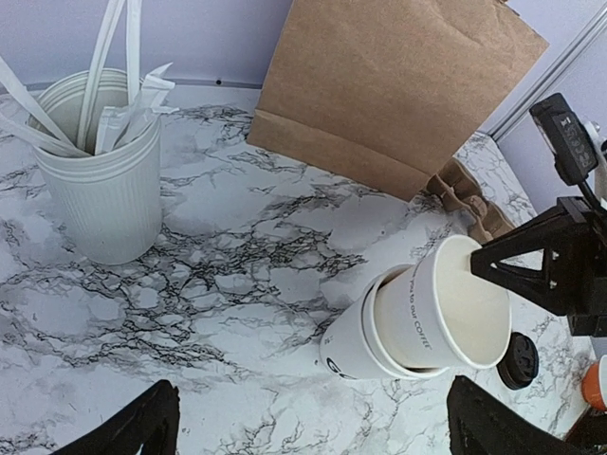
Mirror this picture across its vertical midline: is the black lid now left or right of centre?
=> Left.
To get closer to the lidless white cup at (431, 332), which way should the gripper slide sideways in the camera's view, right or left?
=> Right.
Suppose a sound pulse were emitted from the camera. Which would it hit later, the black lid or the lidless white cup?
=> The black lid.
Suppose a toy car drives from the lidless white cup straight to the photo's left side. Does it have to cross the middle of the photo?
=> Yes.
